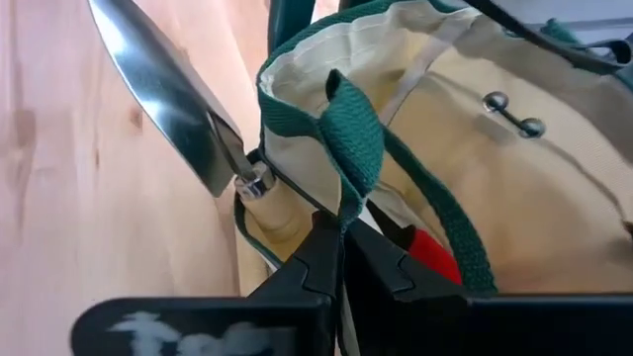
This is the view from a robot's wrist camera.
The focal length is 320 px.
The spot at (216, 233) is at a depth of 8 in.
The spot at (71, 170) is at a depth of 8 in.
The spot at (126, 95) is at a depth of 9 in.
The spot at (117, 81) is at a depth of 10 in.
